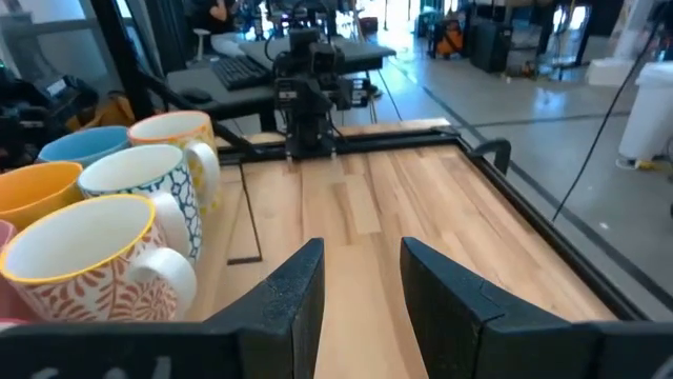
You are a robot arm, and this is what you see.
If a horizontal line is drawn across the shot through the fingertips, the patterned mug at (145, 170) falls above it.
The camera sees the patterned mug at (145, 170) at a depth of 29.5 centimeters.
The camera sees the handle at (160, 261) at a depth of 20.3 centimeters.
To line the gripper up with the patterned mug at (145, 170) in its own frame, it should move 17.4 centimeters left and 2.9 centimeters down.
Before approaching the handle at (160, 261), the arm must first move 11.4 centimeters left and 5.3 centimeters down.
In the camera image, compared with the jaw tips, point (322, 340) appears lower.
